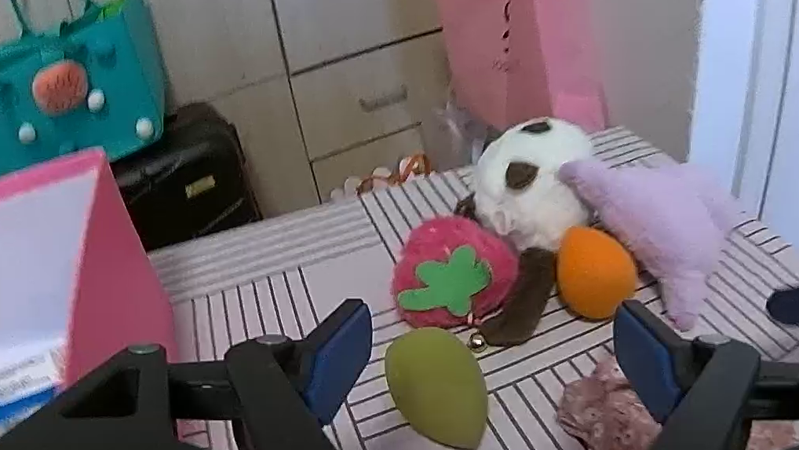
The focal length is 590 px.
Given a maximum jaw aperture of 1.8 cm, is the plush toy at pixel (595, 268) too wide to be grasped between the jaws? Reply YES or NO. YES.
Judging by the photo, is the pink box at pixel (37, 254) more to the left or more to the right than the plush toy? left
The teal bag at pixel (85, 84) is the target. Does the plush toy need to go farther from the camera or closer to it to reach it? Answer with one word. farther
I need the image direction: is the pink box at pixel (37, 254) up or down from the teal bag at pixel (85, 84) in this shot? down
